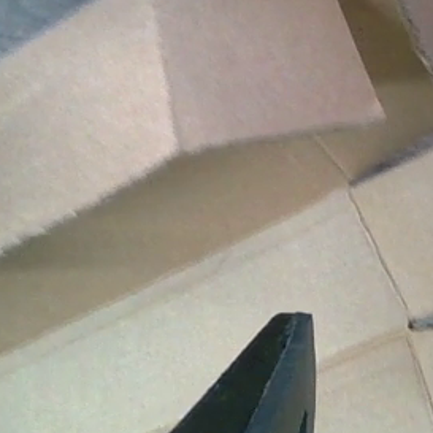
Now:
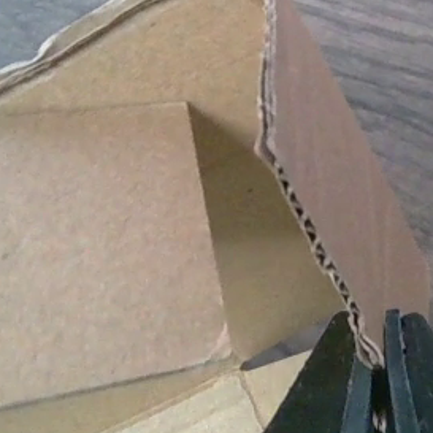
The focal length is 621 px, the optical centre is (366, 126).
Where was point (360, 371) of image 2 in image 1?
on the gripper
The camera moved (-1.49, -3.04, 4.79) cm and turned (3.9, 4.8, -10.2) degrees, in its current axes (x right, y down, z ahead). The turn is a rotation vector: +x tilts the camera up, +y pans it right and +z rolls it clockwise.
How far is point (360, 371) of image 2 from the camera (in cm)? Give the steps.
In image 1: it moves with the camera, so can't triangulate
Estimated depth ≈ 7.5 cm
